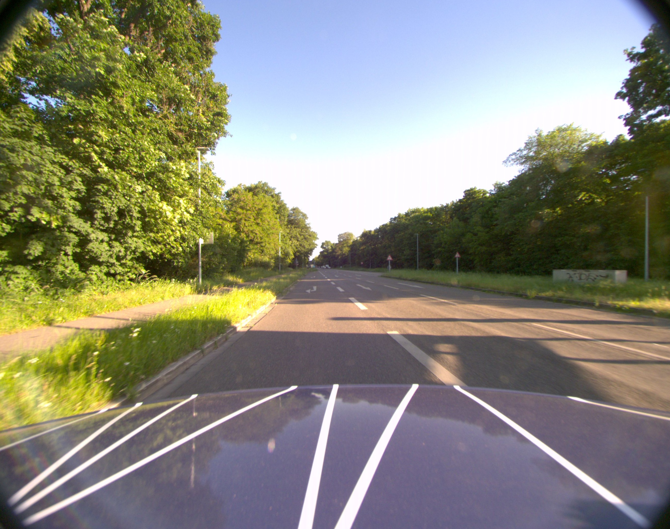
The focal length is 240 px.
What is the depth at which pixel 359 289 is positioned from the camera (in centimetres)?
1597

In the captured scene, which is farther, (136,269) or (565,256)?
(565,256)

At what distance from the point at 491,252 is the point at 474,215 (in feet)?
26.2

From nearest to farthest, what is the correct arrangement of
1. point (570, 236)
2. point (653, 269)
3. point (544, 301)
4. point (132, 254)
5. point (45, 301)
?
point (45, 301) → point (544, 301) → point (132, 254) → point (653, 269) → point (570, 236)

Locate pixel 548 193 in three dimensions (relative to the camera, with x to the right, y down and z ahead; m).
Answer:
(22.55, -7.87, 25.06)

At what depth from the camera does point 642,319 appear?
6.23 m

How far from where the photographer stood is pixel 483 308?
8336mm

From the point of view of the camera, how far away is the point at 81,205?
8479 mm

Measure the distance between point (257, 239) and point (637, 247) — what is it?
1792 inches

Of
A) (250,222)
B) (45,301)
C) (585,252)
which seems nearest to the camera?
(45,301)

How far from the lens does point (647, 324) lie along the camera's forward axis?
5840 mm

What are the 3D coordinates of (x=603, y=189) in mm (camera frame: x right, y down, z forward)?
(29373, -8518, 25832)

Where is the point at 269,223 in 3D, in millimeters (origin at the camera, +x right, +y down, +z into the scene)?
(-12333, -8165, 43523)

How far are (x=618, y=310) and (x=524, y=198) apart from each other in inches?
1008

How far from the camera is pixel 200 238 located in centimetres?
1338

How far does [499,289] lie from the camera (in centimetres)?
1149

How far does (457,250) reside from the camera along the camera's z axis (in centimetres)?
3790

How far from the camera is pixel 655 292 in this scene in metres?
7.90

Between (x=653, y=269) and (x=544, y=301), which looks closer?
(x=544, y=301)

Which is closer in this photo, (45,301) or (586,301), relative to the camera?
(45,301)

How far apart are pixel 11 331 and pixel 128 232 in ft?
16.5

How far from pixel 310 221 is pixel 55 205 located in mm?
62081

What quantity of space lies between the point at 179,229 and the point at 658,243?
32289mm
